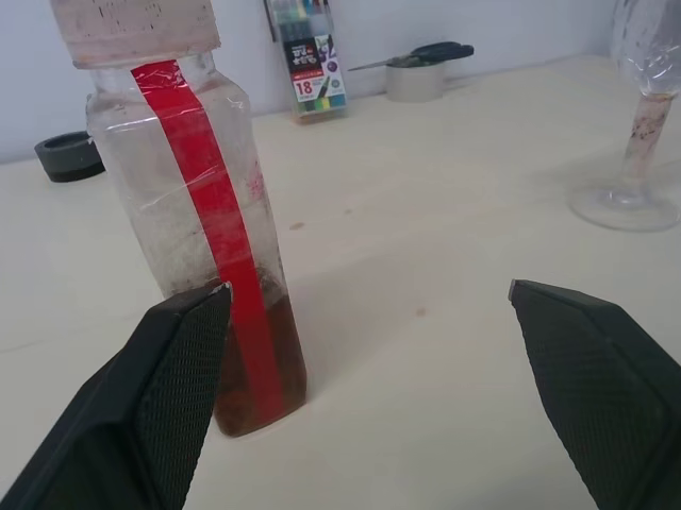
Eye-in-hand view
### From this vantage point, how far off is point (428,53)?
roughly 55.2 cm

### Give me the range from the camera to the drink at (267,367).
roughly 15.9 cm

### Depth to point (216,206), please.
roughly 12.3 cm

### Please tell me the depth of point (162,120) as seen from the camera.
roughly 10.8 cm

